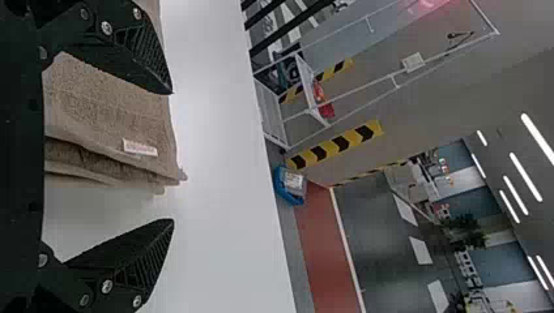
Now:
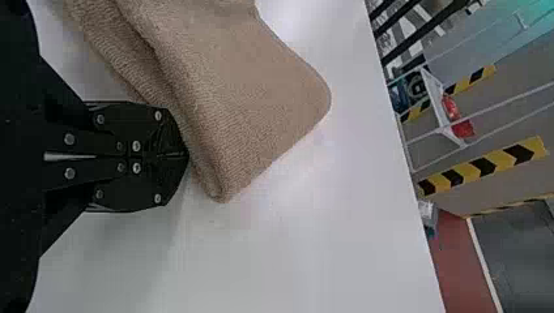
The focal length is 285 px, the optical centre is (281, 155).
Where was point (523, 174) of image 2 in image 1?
[367, 149]
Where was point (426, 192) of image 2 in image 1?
[298, 166]
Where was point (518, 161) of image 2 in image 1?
[363, 139]
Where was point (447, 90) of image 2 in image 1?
[317, 77]
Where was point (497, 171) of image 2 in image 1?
[350, 147]
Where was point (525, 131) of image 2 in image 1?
[370, 114]
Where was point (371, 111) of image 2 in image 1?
[230, 71]
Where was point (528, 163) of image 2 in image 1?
[370, 141]
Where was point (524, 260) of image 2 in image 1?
[368, 219]
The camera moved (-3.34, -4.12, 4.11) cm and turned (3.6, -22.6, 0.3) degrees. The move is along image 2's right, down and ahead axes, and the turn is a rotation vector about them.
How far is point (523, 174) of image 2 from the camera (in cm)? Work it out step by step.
In image 1: (367, 149)
Lens distortion: small
Corrected for the turn = (367, 149) rotated by (-3.6, 22.6, -0.3) degrees = (515, 167)
Disparity in x = 515 - 523 = -8 px, too small to triangulate
Depth ≈ 177.4 cm
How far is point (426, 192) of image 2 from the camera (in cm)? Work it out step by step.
In image 1: (298, 166)
Lens distortion: small
Corrected for the turn = (298, 166) rotated by (-3.6, 22.6, -0.3) degrees = (421, 186)
Disparity in y = 186 - 192 = -6 px, too small to triangulate
Depth ≈ 204.0 cm
